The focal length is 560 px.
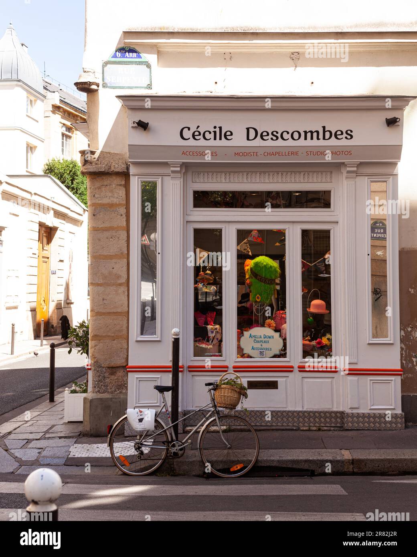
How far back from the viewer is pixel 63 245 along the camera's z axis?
28625 mm

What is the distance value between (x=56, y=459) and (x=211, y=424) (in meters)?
2.03

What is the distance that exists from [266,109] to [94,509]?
5.30 m

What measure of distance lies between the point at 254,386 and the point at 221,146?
331cm

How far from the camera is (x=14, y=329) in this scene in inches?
762

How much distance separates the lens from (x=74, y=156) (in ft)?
147

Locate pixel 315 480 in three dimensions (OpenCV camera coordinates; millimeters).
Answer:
(1131, 2128, 5867)

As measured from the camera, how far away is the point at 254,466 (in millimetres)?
6145

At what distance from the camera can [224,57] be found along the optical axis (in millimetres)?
7961

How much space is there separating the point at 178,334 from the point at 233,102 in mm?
3211

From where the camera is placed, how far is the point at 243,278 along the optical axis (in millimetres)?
7855

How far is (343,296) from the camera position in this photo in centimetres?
762

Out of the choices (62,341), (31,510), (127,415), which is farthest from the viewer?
(62,341)

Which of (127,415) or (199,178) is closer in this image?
(127,415)

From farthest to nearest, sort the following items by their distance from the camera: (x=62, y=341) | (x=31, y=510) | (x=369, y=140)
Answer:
1. (x=62, y=341)
2. (x=369, y=140)
3. (x=31, y=510)

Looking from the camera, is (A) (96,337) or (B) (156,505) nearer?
(B) (156,505)

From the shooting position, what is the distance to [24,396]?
36.8 ft

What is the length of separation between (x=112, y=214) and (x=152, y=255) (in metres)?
0.80

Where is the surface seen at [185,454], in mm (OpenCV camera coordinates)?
(-262, 1999, 6328)

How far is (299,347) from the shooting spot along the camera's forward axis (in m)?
7.71

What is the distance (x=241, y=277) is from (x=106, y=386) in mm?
2402

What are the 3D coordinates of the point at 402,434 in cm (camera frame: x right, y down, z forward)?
(250, 201, 715)
